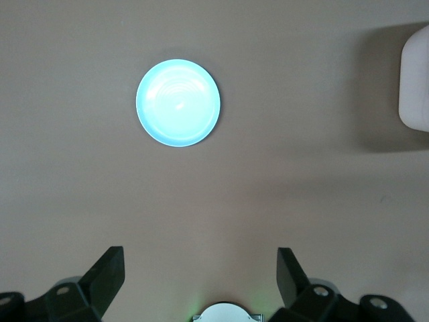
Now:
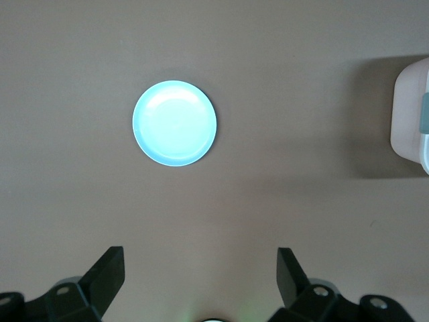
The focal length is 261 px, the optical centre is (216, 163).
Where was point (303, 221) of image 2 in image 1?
[312, 198]
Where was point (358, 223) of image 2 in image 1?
[368, 199]
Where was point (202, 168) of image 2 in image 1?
[207, 148]
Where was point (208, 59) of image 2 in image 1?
[209, 36]
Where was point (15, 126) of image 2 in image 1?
[20, 113]
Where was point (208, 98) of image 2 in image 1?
[210, 75]
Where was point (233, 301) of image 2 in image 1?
[243, 283]
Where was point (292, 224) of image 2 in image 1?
[300, 202]
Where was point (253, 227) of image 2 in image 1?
[260, 206]
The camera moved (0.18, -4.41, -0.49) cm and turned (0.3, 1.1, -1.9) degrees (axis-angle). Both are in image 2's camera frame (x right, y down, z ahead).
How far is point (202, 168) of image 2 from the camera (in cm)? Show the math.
Match in image 1: (207, 148)
Lens distortion: small
Without the rotation = (207, 148) rotated by (-0.3, -1.1, 1.9) degrees = (202, 149)
Disparity in y = 149 - 168 = -19 px
Pixels from centre = 149 - 163 = -14 px
Depth = (focal length × move down - pixels from centre × move ahead) / disparity = (261 × (-4.41) - (-14) × (-0.49)) / (-19) = (-1151.01 - 6.86) / (-19) = -1157.87 / (-19) = 60.9 cm
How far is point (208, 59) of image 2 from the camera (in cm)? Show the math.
Match in image 1: (209, 36)
Lens distortion: small
Without the rotation = (209, 36) rotated by (-0.3, -1.1, 1.9) degrees = (208, 37)
Disparity in y = 37 - 59 = -22 px
Pixels from centre = 37 - 163 = -126 px
Depth = (focal length × move down - pixels from centre × move ahead) / disparity = (261 × (-4.41) - (-126) × (-0.49)) / (-22) = (-1151.01 - 61.74) / (-22) = -1212.75 / (-22) = 55.1 cm
